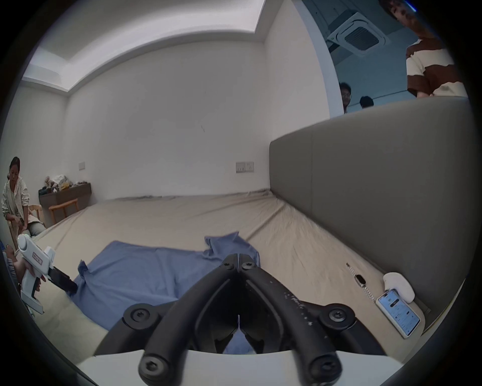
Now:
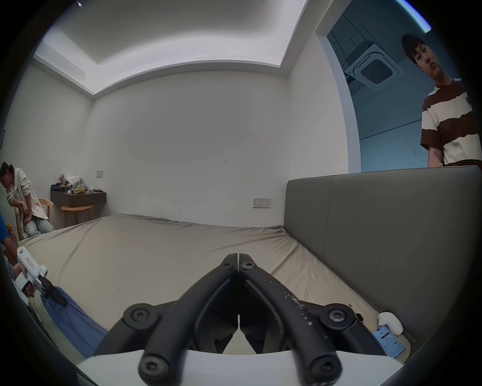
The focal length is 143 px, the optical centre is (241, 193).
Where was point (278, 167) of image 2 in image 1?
[258, 129]
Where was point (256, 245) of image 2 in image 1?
[240, 208]
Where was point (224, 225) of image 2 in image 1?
[208, 194]
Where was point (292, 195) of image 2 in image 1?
[275, 154]
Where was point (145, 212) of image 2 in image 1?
[129, 193]
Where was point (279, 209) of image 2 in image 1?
[264, 172]
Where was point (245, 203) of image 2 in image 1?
[228, 168]
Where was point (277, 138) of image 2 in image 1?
[255, 100]
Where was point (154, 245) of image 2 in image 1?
[135, 221]
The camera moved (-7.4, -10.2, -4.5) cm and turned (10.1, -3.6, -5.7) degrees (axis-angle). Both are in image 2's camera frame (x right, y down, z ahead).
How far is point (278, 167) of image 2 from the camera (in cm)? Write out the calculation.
Same point in image 1: (258, 129)
Lens distortion: small
With the camera's turn undone = (258, 129) rotated by (-10.1, 3.6, 5.7) degrees = (271, 159)
Shift in y = 159 - 167 = -8 px, too small to triangulate
Depth by eye ~ 143.1 cm
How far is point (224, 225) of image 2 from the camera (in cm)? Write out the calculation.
Same point in image 1: (208, 194)
Lens distortion: small
With the camera's turn undone = (208, 194) rotated by (-10.1, 3.6, 5.7) degrees = (216, 216)
Shift in y = 216 - 225 = -9 px, too small to triangulate
Depth by eye ~ 143.2 cm
